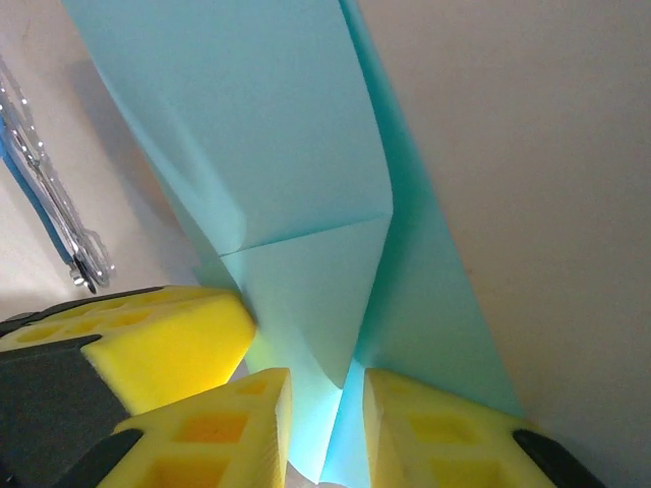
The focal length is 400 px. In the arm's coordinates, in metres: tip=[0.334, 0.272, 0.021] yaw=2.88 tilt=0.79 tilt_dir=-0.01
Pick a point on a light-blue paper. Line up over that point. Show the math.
Light-blue paper: pixel (242, 99)
Going straight down, the gripper lands at: (344, 372)
Gap right in the image: about -0.031 m
Gap up in the image: about 0.058 m
Image right, in the arm's axes = (cos(yaw), sin(yaw)) = (cos(2.88), sin(2.88)) = (-0.966, 0.259)
Image up, in the arm's axes = (-sin(yaw), cos(yaw)) = (-0.259, -0.966)
Move = gap right * image right + gap up * image up = -0.031 * (-0.966, 0.259) + 0.058 * (-0.259, -0.966) = (0.015, -0.064) m
Goal = tip + move = (0.334, 0.272) + (0.015, -0.064) = (0.349, 0.208) m
Distance to move = sqrt(0.015^2 + (-0.064)^2) = 0.066 m
Lined up to begin with (within 0.02 m)? 0.066 >= 0.02, so no
